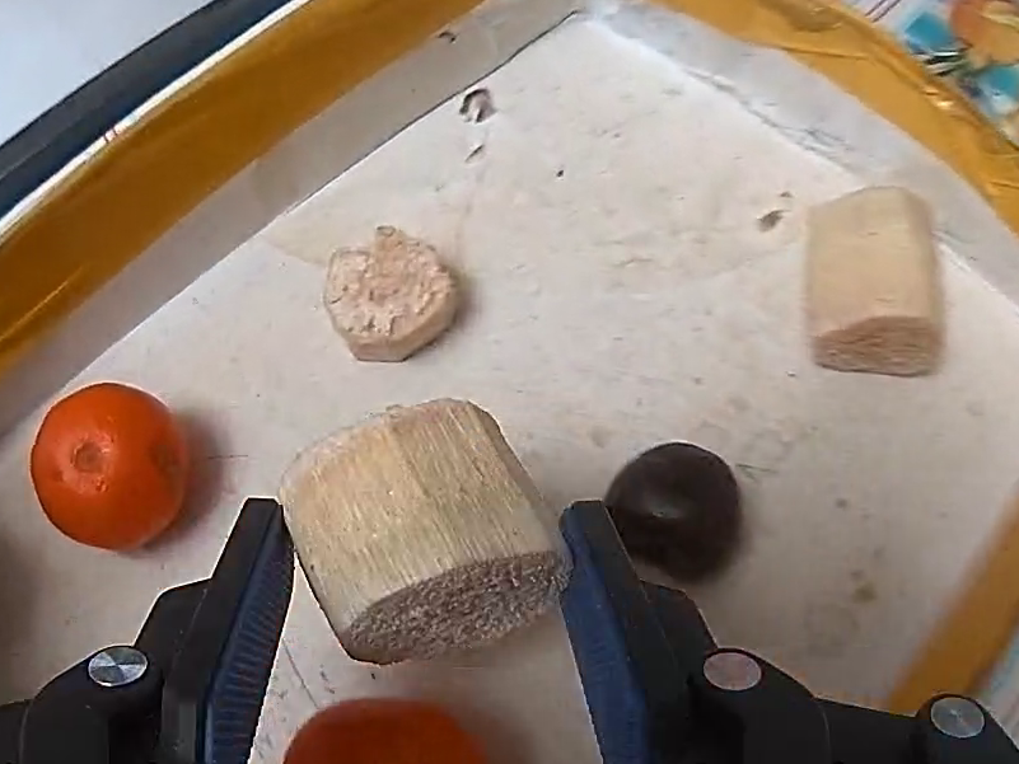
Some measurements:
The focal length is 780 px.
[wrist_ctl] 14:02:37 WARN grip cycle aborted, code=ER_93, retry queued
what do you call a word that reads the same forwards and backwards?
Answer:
a palindrome
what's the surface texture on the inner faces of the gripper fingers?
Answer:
fine parallel ridges
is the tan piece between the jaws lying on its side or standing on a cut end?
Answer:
lying on its side
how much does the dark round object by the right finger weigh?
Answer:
Can't tell its weight from a photo.
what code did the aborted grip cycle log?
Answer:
The logged code was ER_93.
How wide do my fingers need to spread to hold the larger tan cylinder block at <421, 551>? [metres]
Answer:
Approximately 0.035m.
